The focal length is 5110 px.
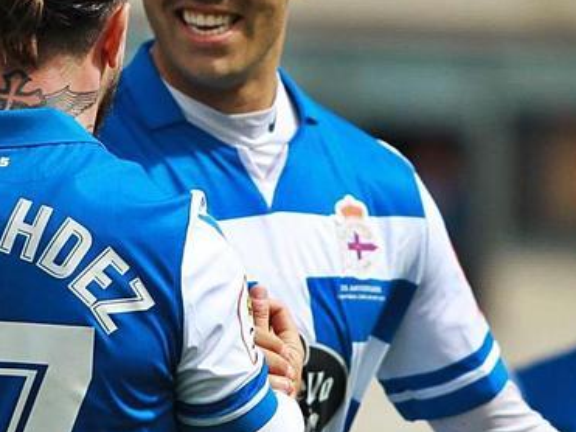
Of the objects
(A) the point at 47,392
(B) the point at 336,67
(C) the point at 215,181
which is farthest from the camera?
(B) the point at 336,67

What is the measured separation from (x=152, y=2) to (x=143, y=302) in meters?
2.53

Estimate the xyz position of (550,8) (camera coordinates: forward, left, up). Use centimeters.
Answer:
(4883, -250, 198)

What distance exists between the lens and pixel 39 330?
7.25 metres

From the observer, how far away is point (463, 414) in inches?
392

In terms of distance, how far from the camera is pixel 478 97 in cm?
4916

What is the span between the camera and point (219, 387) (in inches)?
289

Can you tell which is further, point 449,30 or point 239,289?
point 449,30

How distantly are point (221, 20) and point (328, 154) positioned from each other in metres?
0.49

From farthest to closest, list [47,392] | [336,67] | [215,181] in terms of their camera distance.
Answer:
1. [336,67]
2. [215,181]
3. [47,392]

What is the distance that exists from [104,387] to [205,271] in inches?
9.1

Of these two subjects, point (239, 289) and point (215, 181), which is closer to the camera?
point (239, 289)

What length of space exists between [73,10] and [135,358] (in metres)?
0.55

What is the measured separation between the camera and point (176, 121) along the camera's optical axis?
975 centimetres

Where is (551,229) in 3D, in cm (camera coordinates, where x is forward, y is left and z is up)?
(5017, -258, -13)

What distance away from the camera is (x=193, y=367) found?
733 cm

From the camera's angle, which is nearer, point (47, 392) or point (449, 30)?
point (47, 392)

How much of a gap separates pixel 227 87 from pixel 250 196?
220 mm

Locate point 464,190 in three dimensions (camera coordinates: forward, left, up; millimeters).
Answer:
(49574, -1713, 248)

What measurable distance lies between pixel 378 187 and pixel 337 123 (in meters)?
0.34

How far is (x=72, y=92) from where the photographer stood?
24.9 feet

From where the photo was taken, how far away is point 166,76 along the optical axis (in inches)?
387

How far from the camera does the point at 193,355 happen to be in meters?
7.33
